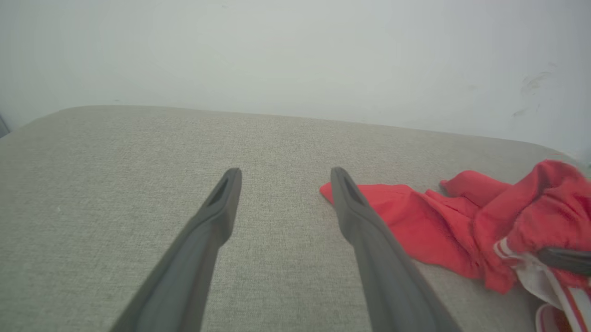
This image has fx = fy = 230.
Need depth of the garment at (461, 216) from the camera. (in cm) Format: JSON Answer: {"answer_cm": 18.6}
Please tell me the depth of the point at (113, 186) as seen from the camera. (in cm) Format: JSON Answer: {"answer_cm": 21.8}
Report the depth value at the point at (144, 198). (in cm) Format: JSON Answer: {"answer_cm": 21.1}
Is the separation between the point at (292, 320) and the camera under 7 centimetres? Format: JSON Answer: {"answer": false}
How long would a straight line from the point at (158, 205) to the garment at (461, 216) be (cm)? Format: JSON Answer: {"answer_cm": 26.9}
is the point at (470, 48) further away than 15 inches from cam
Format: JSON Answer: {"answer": true}
